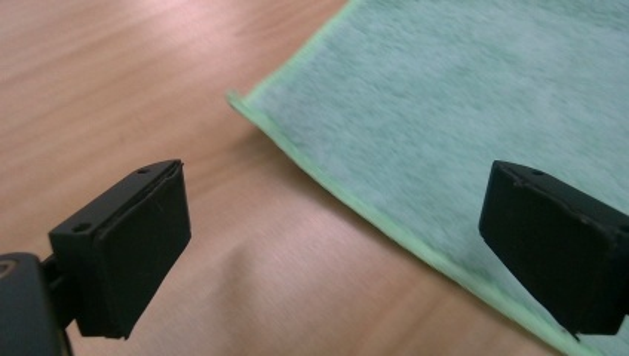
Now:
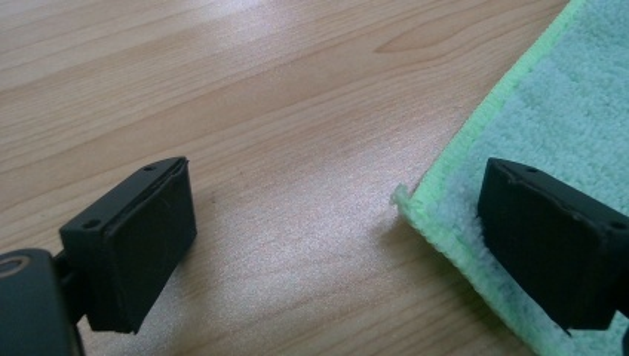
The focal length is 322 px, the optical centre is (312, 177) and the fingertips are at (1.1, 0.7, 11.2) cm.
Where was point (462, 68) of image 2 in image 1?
[293, 37]
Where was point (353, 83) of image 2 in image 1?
[218, 57]
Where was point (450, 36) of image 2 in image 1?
[288, 18]
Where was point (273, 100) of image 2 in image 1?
[163, 74]
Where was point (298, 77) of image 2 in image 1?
[183, 58]
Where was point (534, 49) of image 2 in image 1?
[337, 16]
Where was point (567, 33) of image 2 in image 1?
[362, 3]
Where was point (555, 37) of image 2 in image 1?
[353, 7]
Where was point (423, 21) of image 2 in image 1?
[268, 11]
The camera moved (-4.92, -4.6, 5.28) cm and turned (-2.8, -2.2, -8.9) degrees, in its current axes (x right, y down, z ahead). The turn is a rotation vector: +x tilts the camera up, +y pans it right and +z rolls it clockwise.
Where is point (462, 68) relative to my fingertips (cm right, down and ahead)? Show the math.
Match in image 1: (293, 37)
Lens distortion: small
With the camera's turn undone = (293, 37) rotated by (2.8, 2.2, 8.9) degrees = (329, 18)
Disparity in x = 329 - 462 = -133 px
Pixels from centre = 329 - 312 = 17 px
Depth = (focal length * move right - pixels from centre * move ahead) / disparity = (322 * (-4.92) - 17 * 5.28) / (-133) = (-1584.24 - 89.76) / (-133) = -1674 / (-133) = 12.6 cm
Right of the camera = (x - centre x) * depth / focal length = (462 - 312) * 12.6 / 322 = 5.9 cm
Down from the camera = (y - centre y) * depth / focal length = (68 - 177) * 12.6 / 322 = -4.3 cm
Offset = (right, down, depth) - fingertips = (5.9, -4.3, 12.6) - (1.1, 0.7, 11.2) = (4.8, -5.0, 1.4) cm
Would closing now pinch that exact spot? no
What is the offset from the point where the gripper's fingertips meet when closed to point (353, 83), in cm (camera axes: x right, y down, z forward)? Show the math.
Match in image 1: (218, 57)
Lens distortion: small
With the camera's turn undone = (218, 57) rotated by (2.8, 2.2, 8.9) degrees = (250, 28)
Disparity in x = 250 - 353 = -103 px
Pixels from centre = 250 - 312 = -62 px
Depth = (focal length * move right - pixels from centre * move ahead) / disparity = (322 * (-4.92) - (-62) * 5.28) / (-103) = (-1584.24 - (-327.36)) / (-103) = -1256.88 / (-103) = 12.2 cm
Right of the camera = (x - centre x) * depth / focal length = (353 - 312) * 12.2 / 322 = 1.6 cm
Down from the camera = (y - centre y) * depth / focal length = (83 - 177) * 12.2 / 322 = -3.6 cm
Offset = (right, down, depth) - fingertips = (1.6, -3.6, 12.2) - (1.1, 0.7, 11.2) = (0.5, -4.3, 1.0) cm
Would closing now pinch that exact spot? no
